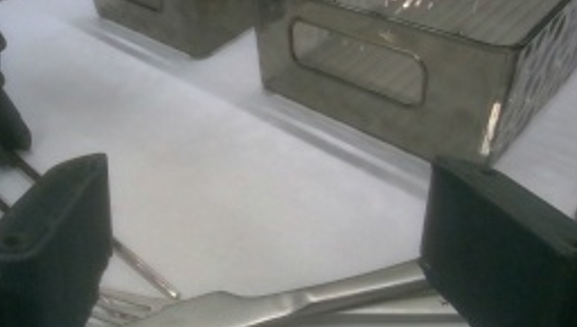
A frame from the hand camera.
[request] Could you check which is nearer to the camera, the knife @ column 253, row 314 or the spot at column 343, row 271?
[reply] knife @ column 253, row 314
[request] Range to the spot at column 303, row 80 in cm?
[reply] 29.8
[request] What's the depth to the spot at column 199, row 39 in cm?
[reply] 35.7
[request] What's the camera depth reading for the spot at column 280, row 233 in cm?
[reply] 24.2
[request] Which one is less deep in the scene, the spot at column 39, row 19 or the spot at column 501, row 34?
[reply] spot at column 501, row 34
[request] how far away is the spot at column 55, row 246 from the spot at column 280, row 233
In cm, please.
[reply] 17.8
